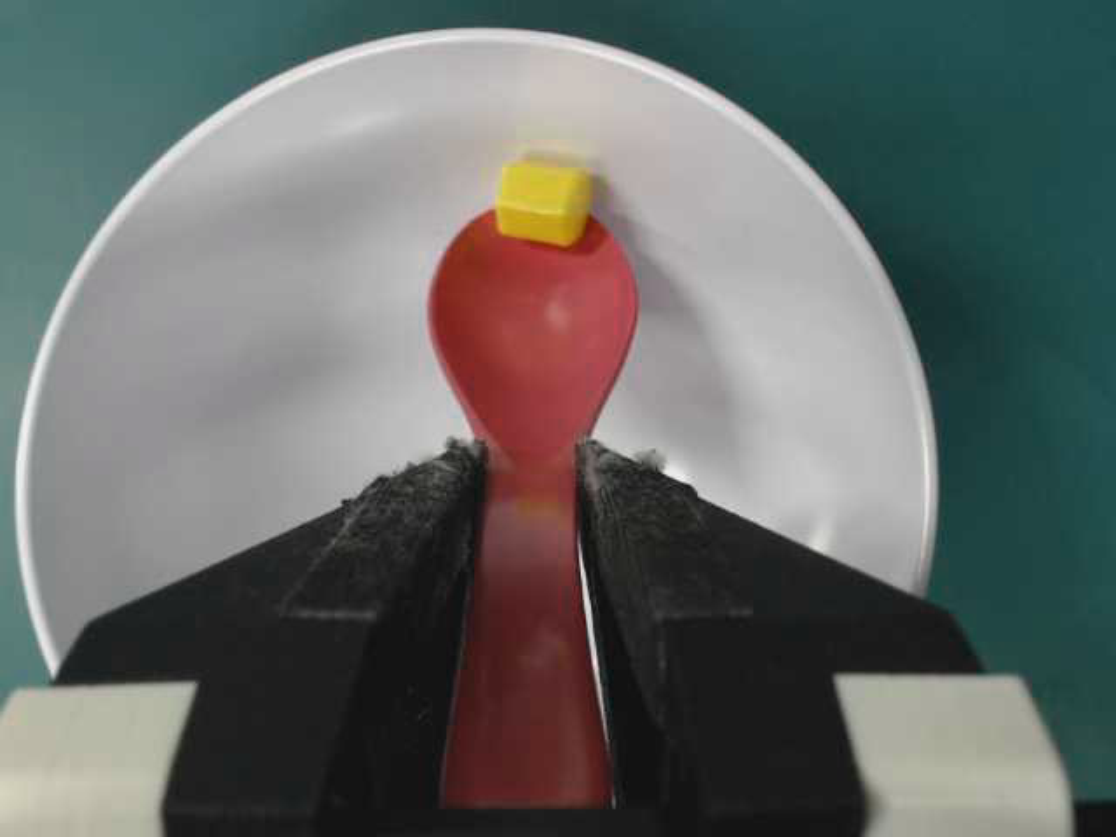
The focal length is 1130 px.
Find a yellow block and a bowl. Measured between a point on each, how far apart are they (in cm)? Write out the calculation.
Yellow block: at (543, 201), depth: about 20.0 cm
Bowl: at (225, 347), depth: about 22.3 cm
Gap in the image plane: about 6.7 cm
Depth gap = 22.3 - 20.0 = 2.3 cm
Total distance = sqrt(gap in the image plane^2 + depth gap^2) = sqrt(6.7^2 + 2.3^2) = 7.1 cm
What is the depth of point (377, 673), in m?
0.09
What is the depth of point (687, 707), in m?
0.08
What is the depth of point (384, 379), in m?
0.24
